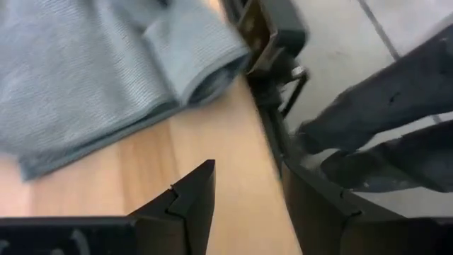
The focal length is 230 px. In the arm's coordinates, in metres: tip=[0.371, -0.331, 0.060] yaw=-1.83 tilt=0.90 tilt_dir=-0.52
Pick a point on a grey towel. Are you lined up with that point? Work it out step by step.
Grey towel: at (112, 62)
Going straight down, the gripper lands at: (226, 190)
Gap right in the image ≈ -0.083 m
Gap up in the image ≈ 0.079 m
Image right, in the arm's axes = (cos(yaw), sin(yaw)) = (cos(-1.83), sin(-1.83)) = (-0.256, -0.967)
Image up, in the arm's axes = (-sin(yaw), cos(yaw)) = (0.967, -0.256)
Move = gap right × image right + gap up × image up = -0.083 × (-0.256, -0.967) + 0.079 × (0.967, -0.256) = (0.098, 0.060) m
New position = tip + move = (0.371, -0.331) + (0.098, 0.060) = (0.469, -0.271) m
Distance to move = √(0.098² + 0.060²) = 0.115 m
Lined up (within 0.02 m)? 0.115 ≥ 0.02, so no
